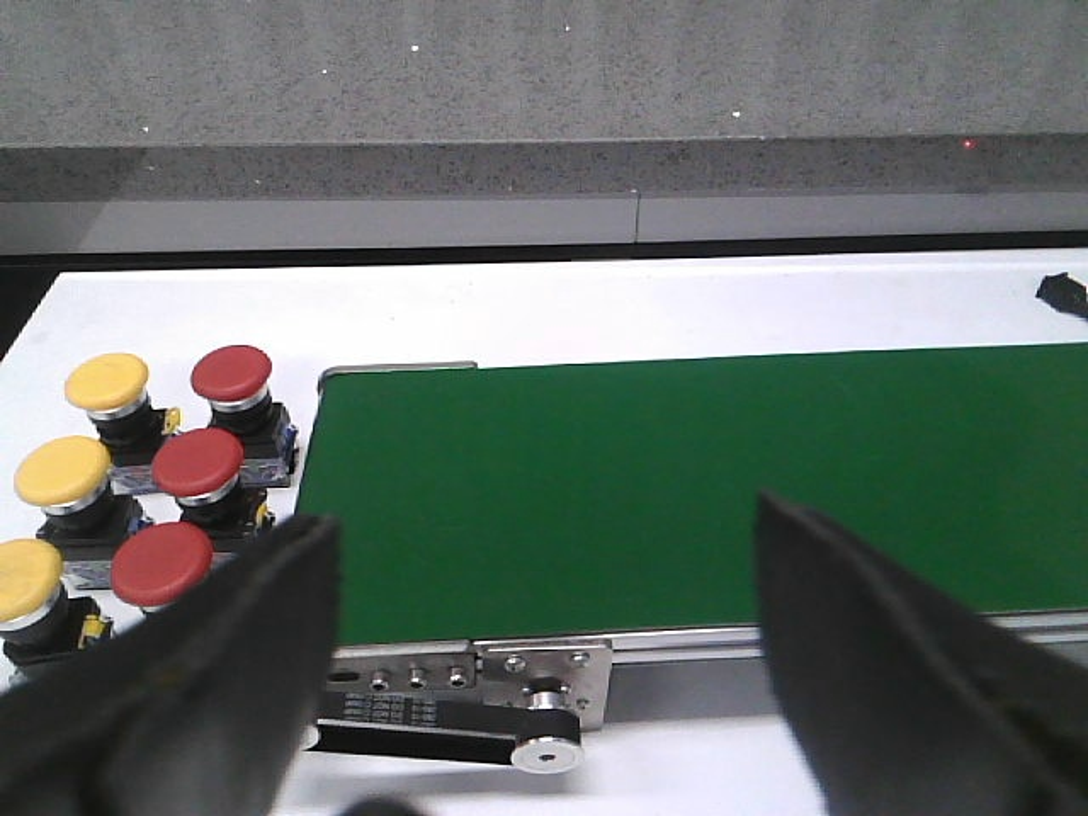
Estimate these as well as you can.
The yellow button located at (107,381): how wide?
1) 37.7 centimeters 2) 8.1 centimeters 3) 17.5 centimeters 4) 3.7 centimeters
4) 3.7 centimeters
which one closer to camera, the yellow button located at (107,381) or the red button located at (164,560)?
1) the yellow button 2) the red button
2) the red button
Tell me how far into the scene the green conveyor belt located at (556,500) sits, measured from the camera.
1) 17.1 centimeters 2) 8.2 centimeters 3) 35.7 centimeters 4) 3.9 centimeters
3) 35.7 centimeters
